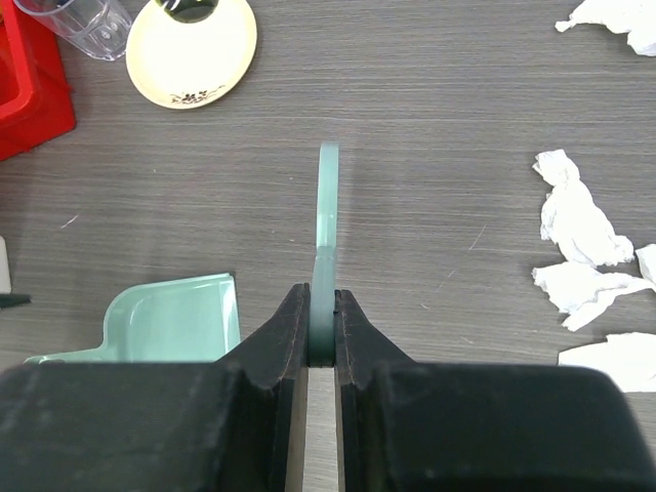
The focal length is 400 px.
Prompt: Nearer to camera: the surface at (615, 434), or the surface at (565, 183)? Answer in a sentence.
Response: Comparing the surface at (615, 434) with the surface at (565, 183), the nearer to the camera is the surface at (615, 434).

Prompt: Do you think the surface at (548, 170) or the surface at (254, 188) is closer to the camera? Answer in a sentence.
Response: Comparing the surface at (548, 170) with the surface at (254, 188), the nearer to the camera is the surface at (548, 170).

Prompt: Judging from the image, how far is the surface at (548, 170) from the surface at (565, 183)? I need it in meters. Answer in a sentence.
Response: The vector from the surface at (548, 170) to the surface at (565, 183) has a length of 0.018 m.

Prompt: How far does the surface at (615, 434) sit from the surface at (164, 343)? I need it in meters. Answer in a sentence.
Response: distance from the surface at (164, 343) to the surface at (615, 434) is roughly 0.429 m

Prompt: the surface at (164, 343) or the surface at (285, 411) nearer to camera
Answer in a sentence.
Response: Measured from the camera, the closer of the surface at (164, 343) and the surface at (285, 411) is the surface at (285, 411).

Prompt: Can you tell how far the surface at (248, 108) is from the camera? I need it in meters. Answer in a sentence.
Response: Measured from the camera, the surface at (248, 108) is 0.428 m away.

